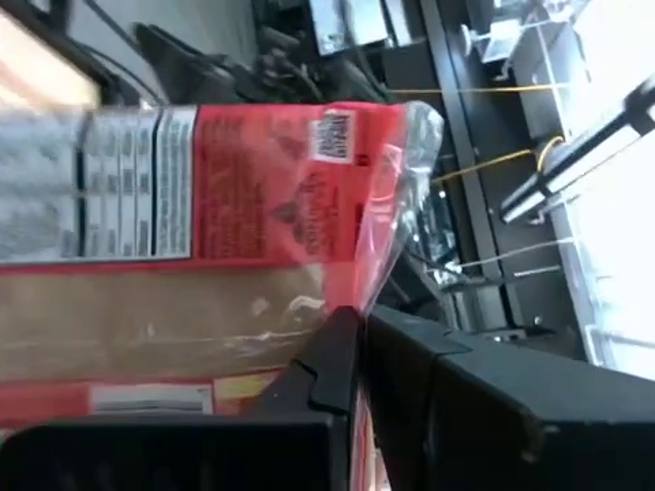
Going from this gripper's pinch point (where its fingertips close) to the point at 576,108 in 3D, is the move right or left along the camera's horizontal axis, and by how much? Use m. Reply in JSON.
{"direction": "right", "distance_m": 2.060}

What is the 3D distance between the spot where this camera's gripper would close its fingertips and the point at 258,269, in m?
0.03

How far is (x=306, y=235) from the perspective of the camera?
0.12 meters

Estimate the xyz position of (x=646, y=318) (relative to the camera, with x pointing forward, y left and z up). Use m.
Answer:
(3.503, -2.500, -0.576)

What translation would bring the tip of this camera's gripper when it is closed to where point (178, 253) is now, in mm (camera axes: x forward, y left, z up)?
(12, 49, 18)

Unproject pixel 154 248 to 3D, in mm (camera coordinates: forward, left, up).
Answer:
(122, 48, -1)

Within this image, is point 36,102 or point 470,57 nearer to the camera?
point 36,102

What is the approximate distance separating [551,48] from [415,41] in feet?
3.89

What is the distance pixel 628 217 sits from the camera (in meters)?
3.49

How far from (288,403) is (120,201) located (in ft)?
0.29

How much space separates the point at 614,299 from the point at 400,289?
401.0 centimetres

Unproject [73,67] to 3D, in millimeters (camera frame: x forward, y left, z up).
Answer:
(574, 338, 236)

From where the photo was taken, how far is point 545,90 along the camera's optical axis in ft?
12.97

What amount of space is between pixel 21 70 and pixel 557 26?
442.5 centimetres

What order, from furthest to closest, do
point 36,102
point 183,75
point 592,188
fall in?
point 592,188
point 36,102
point 183,75

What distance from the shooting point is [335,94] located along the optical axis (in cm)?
40.4

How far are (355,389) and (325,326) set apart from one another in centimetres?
1.8

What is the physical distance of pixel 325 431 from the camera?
0.04 m

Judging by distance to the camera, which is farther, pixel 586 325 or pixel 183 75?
pixel 586 325

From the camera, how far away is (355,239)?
118mm

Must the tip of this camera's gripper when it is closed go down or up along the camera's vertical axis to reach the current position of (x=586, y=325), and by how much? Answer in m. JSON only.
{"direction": "down", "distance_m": 0.692}

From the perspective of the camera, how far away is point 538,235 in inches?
157.49

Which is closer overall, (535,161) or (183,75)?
(183,75)

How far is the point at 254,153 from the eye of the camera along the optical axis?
122 mm

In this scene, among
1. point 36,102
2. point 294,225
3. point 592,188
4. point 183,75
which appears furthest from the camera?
point 592,188

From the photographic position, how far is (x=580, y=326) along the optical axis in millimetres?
3963

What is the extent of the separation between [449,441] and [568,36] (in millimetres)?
4523
